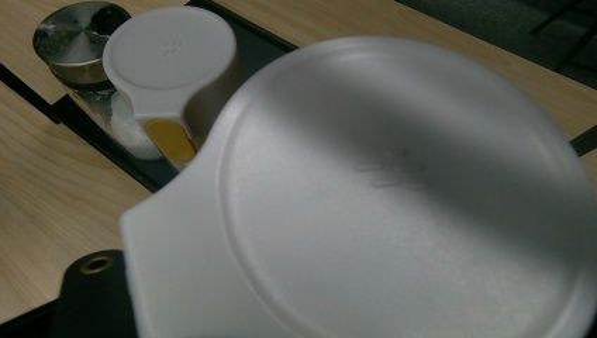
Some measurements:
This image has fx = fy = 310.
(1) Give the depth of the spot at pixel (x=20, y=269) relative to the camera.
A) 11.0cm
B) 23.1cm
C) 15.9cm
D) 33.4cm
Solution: B) 23.1cm
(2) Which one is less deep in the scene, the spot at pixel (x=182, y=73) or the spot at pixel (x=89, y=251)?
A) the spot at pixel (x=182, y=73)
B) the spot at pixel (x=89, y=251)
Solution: A) the spot at pixel (x=182, y=73)
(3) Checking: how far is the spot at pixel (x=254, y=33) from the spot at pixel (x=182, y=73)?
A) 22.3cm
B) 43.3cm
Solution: A) 22.3cm
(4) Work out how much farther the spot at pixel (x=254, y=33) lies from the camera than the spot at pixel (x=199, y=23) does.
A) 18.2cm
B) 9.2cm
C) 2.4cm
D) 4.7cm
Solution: A) 18.2cm
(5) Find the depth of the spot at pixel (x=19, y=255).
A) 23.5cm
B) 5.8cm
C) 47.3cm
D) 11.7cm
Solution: A) 23.5cm
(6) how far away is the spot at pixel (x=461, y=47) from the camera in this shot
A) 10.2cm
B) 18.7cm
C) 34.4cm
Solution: C) 34.4cm
